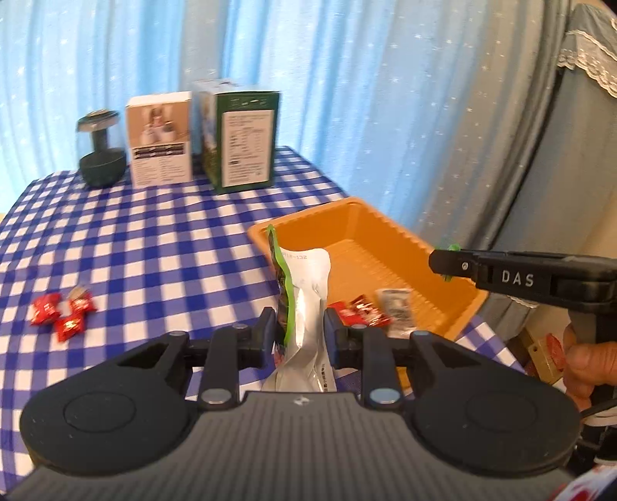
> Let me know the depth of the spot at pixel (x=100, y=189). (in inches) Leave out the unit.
20.7
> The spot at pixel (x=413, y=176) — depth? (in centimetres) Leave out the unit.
103.2
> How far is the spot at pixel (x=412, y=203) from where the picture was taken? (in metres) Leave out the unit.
1.147
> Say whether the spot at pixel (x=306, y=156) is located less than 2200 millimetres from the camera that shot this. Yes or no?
Yes.
